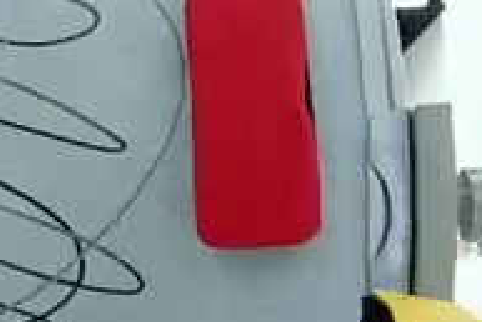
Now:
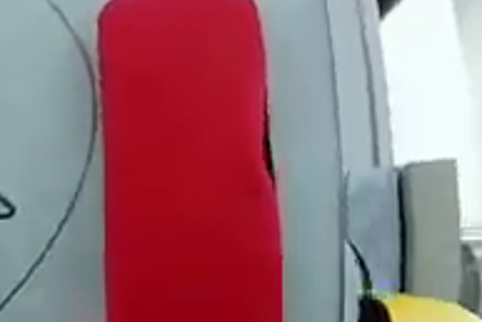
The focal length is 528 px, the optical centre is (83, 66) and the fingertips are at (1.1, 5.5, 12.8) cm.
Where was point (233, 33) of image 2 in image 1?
[281, 14]
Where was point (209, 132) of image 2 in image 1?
[265, 87]
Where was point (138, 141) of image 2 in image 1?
[215, 94]
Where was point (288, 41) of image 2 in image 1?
[323, 17]
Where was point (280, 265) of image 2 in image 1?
[318, 179]
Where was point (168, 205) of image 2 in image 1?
[237, 139]
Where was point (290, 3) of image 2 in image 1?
out of view
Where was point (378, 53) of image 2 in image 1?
[392, 25]
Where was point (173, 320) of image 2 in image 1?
[244, 220]
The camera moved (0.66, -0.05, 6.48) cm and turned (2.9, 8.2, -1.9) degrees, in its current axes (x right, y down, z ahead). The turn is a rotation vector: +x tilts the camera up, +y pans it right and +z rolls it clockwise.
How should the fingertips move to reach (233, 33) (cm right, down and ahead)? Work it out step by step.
In image 1: (281, 14)
Lens distortion: too large to triangulate
Depth by eye ≈ 15.6 cm
Right of the camera ≈ 4.6 cm
Down from the camera ≈ -1.0 cm
Offset = (right, down, depth) - fingertips = (4.6, -1.0, 15.6) - (1.1, 5.5, 12.8) = (3.5, -6.5, 2.8) cm
Would the fingertips close on that exact spot? no
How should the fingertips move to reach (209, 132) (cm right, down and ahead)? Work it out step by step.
In image 1: (265, 87)
Lens distortion: too large to triangulate
Depth by eye ≈ 15.0 cm
Right of the camera = (x - centre x) * depth / focal length = (209 - 83) * 15.0 / 528 = 3.6 cm
Down from the camera = (y - centre y) * depth / focal length = (132 - 66) * 15.0 / 528 = 1.9 cm
Offset = (right, down, depth) - fingertips = (3.6, 1.9, 15.0) - (1.1, 5.5, 12.8) = (2.5, -3.6, 2.2) cm
Would the fingertips close on that exact spot? no
